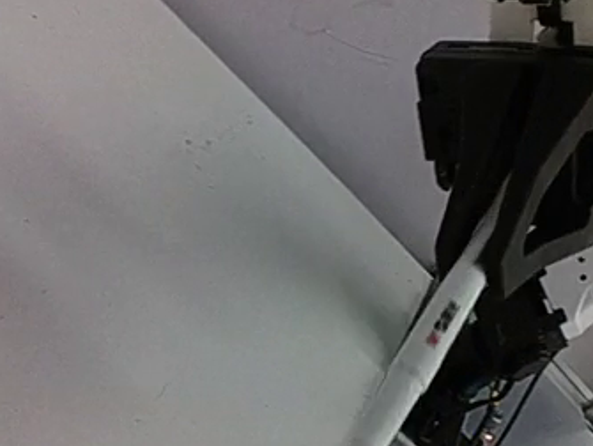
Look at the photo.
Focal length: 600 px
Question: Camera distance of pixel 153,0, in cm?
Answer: 71.4 cm

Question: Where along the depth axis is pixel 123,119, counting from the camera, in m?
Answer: 0.560 m

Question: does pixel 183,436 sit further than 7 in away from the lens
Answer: Yes

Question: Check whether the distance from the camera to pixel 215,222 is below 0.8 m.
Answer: Yes

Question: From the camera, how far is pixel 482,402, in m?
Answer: 0.575 m

